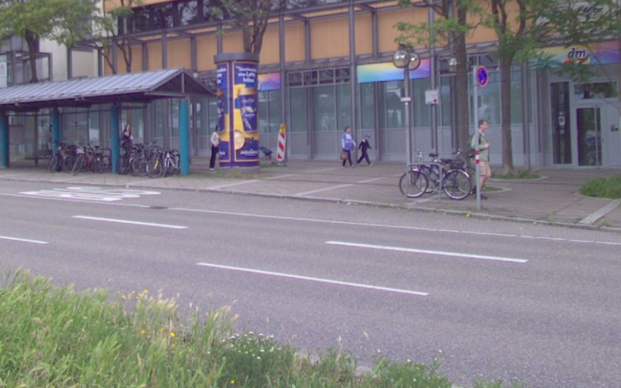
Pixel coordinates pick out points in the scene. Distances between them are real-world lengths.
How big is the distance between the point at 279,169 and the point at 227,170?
170 inches

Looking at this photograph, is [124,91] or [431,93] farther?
[431,93]

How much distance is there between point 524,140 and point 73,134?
18138 millimetres

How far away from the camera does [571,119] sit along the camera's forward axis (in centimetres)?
3080

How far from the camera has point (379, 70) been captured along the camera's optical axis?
29242mm

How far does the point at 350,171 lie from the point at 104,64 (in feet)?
61.9

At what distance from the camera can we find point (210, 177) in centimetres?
2549

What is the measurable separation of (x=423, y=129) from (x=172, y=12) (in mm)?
18729

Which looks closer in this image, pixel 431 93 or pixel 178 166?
pixel 431 93

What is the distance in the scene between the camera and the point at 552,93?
28.5 m

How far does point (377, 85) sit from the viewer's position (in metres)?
31.6

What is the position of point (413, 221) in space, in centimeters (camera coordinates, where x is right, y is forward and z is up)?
(200, 1499, -52)

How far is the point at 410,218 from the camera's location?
15.5 m

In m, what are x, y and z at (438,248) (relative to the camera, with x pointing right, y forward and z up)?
(1.86, 11.20, -0.76)

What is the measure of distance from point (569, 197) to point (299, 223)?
7.41 meters

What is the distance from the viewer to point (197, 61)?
120 feet

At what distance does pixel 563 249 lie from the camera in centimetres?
1122

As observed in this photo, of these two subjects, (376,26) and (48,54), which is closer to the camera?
(376,26)

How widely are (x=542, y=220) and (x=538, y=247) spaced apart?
2820 millimetres

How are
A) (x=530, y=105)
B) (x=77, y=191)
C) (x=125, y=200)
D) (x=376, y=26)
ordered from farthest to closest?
(x=376, y=26), (x=530, y=105), (x=77, y=191), (x=125, y=200)

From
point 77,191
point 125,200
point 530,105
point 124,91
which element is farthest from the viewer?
point 530,105

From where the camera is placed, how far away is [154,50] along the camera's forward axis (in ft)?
125

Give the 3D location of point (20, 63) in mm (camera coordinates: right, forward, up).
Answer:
(-17905, 43343, 7757)
